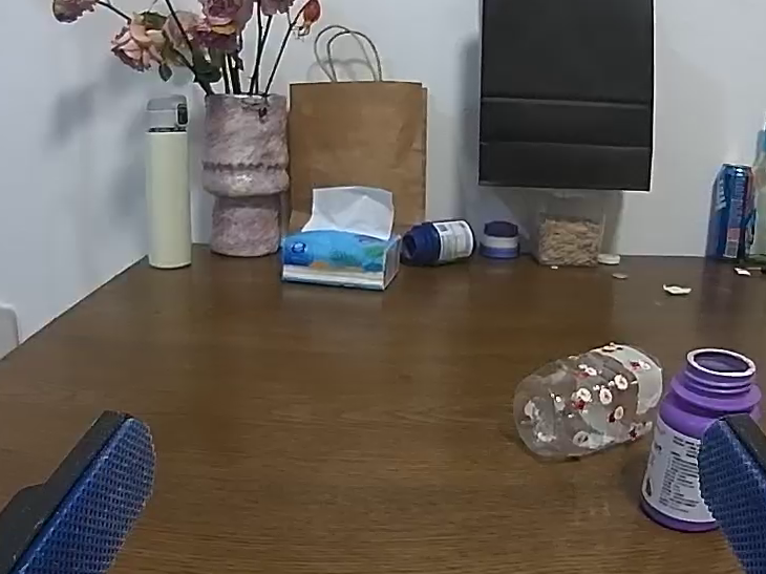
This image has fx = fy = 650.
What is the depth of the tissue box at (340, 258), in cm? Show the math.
Actual span ≈ 15.2 cm
Edge pixels: (280, 253), (398, 263)
Apparent span = √((398 - 280)² + (263 - 253)²) = 118 px
Distance from the camera = focal length × actual span / apparent span = 650 × 15.2 / 118 = 83.7 cm
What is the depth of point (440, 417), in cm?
48.6
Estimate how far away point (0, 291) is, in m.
1.056
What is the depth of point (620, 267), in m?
0.996
